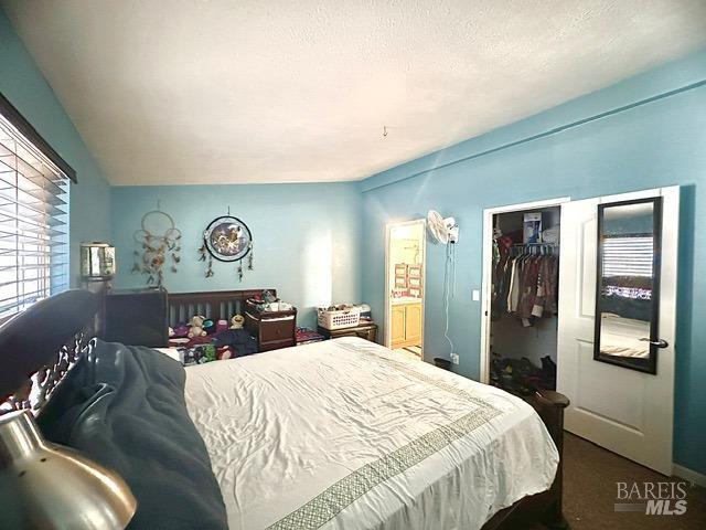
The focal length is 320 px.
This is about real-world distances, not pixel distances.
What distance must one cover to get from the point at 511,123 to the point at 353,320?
2.95 metres

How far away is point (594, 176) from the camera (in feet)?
7.79

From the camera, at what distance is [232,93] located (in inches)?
71.1

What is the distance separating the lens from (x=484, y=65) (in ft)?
5.84

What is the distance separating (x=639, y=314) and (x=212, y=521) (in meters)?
2.65

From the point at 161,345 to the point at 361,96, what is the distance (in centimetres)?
230

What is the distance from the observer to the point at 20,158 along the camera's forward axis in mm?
1235

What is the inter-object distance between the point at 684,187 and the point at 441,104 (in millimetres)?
1600

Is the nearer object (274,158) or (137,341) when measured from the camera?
(137,341)

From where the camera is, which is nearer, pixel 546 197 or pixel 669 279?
pixel 669 279

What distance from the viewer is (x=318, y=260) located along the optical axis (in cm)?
459

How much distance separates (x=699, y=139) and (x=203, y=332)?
14.6ft

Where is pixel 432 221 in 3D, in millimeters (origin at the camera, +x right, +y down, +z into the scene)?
(897, -489, 3543)

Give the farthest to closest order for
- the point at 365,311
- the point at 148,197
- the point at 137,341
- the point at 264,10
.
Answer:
1. the point at 365,311
2. the point at 148,197
3. the point at 137,341
4. the point at 264,10

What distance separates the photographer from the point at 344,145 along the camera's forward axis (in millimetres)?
2934

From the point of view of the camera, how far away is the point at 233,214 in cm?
407

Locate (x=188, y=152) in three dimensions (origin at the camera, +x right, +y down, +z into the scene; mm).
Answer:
(-1403, -953, 2688)

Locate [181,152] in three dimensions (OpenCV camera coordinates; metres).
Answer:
(-1.45, -0.95, 2.67)

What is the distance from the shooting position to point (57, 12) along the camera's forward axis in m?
1.11

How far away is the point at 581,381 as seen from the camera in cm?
243

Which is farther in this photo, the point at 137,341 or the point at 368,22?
the point at 137,341

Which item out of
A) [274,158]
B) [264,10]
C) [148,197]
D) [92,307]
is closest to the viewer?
[92,307]

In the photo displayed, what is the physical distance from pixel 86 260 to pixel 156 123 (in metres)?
0.99
